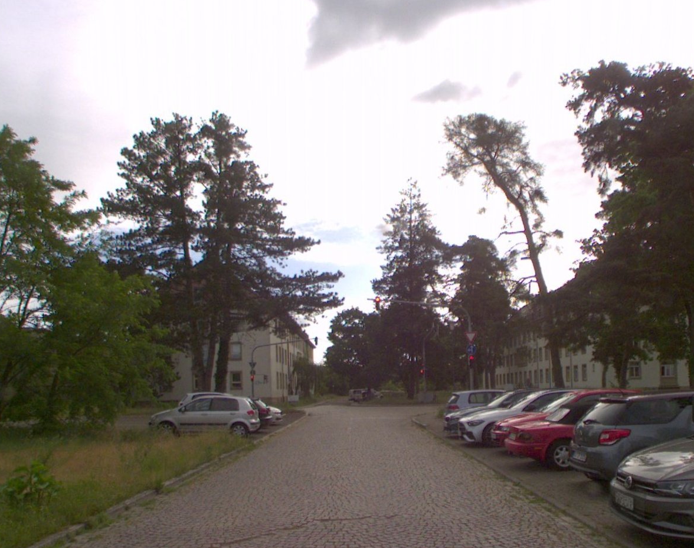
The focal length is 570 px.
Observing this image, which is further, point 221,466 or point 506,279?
point 506,279

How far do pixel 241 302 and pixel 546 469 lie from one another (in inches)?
1149

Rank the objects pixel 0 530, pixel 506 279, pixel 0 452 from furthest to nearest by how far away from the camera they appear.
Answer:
pixel 506 279 > pixel 0 452 > pixel 0 530

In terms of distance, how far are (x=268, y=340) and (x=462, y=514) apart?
208ft

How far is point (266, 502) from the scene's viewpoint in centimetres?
756

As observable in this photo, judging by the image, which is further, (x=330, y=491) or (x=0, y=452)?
(x=0, y=452)

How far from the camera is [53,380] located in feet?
62.6

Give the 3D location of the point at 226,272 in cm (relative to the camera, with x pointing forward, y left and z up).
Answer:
(3754, 759, -3)

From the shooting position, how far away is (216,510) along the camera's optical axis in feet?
23.8

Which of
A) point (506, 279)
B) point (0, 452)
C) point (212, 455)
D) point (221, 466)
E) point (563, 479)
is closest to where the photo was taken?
point (563, 479)

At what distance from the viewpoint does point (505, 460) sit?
11.4 meters

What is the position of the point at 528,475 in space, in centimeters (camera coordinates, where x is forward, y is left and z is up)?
(949, -322, -346)

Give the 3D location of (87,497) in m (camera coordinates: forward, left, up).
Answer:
(7.24, 3.40, -2.87)

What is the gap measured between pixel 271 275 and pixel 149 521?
32.2 m

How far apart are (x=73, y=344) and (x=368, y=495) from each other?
12.7 metres

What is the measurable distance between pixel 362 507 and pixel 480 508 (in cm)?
153

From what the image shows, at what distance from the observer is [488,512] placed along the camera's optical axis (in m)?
6.64

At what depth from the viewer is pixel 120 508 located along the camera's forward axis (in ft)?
25.4

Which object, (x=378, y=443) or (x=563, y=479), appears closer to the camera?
(x=563, y=479)

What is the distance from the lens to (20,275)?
17.3m

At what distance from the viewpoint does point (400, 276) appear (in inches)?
2532

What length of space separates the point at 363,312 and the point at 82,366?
49.9 m

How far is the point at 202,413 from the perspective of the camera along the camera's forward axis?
1930 centimetres
